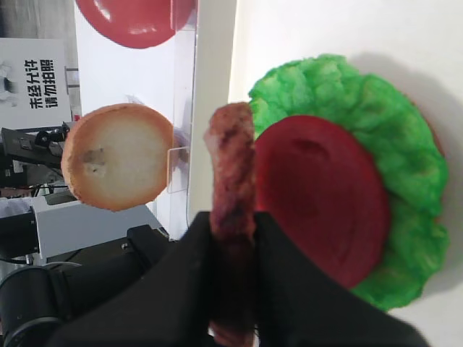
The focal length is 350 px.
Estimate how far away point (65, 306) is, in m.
0.400
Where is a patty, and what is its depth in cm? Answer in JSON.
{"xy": [231, 163], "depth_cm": 10.1}
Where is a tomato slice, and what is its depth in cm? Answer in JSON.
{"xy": [318, 195], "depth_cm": 15.0}
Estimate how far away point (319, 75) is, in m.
0.153
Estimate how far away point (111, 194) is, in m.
0.298
